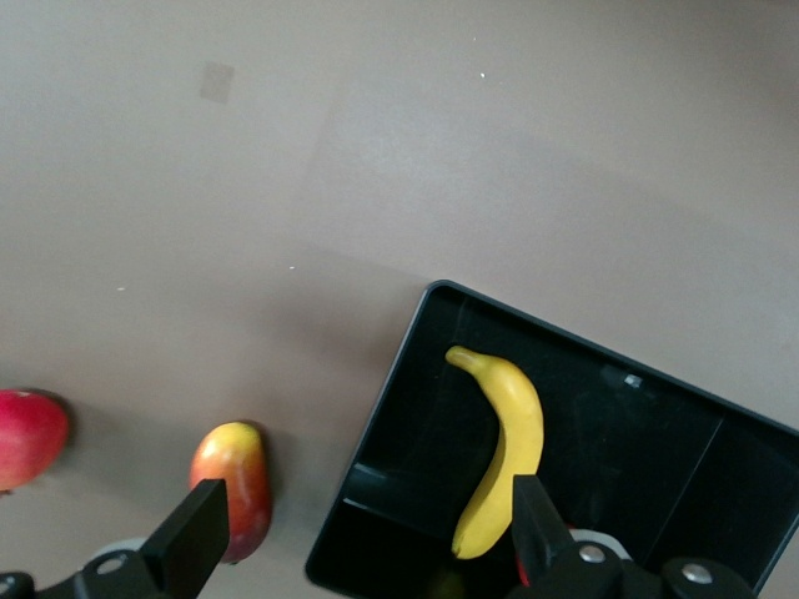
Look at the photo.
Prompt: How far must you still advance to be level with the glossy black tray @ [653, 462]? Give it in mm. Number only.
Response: 271

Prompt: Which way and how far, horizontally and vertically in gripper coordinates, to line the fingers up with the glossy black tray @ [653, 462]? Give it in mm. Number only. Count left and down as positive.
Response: -241, 107

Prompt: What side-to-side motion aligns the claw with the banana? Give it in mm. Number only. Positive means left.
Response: -93

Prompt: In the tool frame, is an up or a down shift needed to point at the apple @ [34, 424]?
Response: down

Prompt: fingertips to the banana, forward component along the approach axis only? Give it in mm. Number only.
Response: 227

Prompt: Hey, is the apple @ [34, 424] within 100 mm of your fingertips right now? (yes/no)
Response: No.

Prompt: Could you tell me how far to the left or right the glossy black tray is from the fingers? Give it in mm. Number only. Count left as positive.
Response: -241

